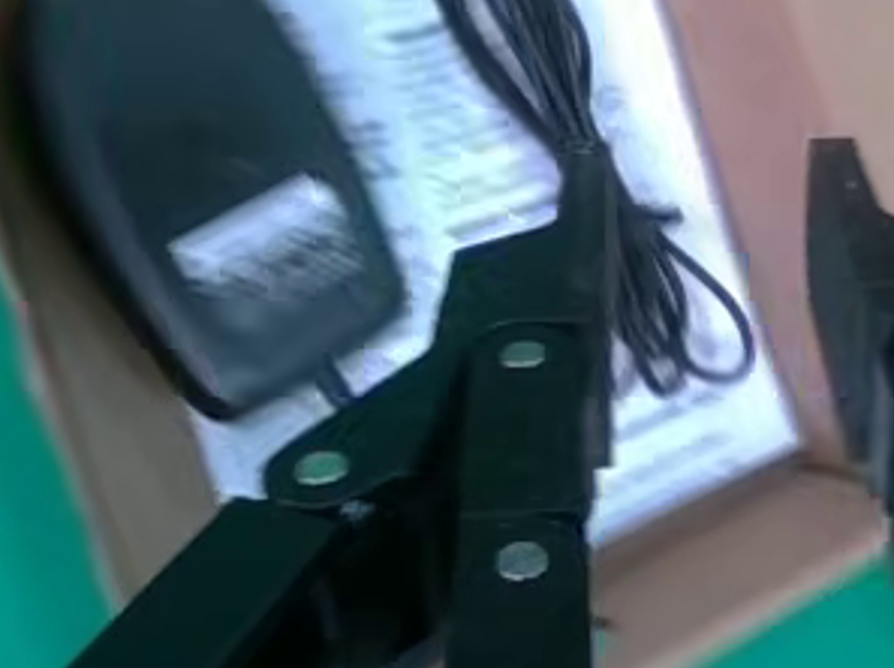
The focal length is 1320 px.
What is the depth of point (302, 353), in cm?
27.6
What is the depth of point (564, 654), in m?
0.08
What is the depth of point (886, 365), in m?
0.11
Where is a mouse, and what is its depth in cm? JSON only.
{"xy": [194, 160], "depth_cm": 27.0}
